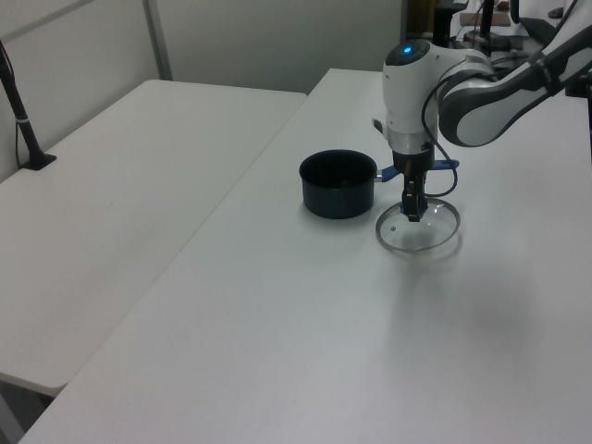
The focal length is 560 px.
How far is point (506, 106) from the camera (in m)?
0.810
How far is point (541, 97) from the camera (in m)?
0.809
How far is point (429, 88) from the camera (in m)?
0.891
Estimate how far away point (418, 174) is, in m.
1.013
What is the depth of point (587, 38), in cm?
75.9
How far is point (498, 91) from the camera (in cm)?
80.3
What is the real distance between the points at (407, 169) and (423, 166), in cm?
2.8
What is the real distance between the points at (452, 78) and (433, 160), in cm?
18.8
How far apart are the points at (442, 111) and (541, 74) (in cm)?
14.2
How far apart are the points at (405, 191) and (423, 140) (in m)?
0.136
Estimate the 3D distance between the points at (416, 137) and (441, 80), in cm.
10.3
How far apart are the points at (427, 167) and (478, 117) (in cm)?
20.4
